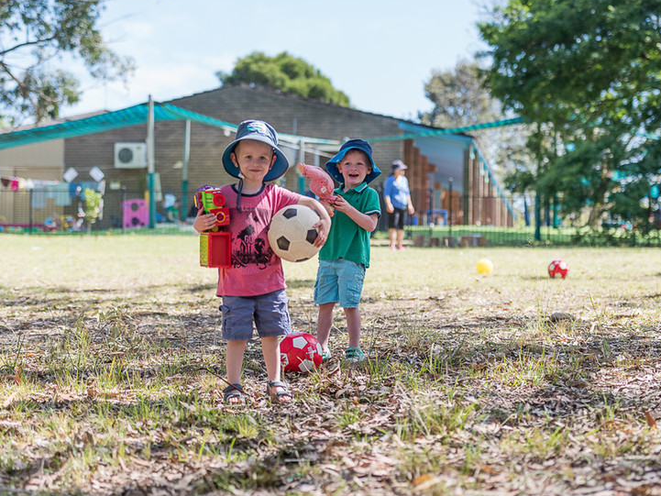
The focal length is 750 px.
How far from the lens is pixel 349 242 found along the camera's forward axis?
4315 mm

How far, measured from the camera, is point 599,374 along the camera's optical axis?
3.85 metres

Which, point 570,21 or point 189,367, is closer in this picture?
point 189,367

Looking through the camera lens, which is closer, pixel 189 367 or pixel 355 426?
pixel 355 426

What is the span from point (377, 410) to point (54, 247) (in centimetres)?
1519

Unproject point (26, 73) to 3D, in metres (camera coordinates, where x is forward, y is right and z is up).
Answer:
(17.69, -7.14, 4.09)

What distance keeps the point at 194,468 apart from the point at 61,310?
443 cm

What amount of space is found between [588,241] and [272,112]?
609 inches

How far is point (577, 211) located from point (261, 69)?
35831mm

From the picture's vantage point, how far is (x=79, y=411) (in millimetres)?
3432

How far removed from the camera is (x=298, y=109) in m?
29.5

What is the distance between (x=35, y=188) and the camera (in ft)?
95.5

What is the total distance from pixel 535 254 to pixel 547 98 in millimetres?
5741

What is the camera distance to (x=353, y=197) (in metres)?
4.38

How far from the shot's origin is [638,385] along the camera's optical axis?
360 centimetres

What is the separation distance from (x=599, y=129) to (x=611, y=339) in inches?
672

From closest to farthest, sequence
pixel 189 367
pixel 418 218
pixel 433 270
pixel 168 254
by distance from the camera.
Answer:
pixel 189 367
pixel 433 270
pixel 168 254
pixel 418 218

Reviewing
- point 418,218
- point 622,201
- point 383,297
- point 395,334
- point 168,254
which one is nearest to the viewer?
point 395,334

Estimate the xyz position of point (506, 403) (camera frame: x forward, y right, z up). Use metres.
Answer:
(3.33, 0.79, -0.70)

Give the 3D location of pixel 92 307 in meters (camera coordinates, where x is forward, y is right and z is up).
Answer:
(6.82, -2.15, -0.54)

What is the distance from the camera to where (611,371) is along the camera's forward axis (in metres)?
3.90

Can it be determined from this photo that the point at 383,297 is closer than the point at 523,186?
Yes

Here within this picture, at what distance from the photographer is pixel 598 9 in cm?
1706
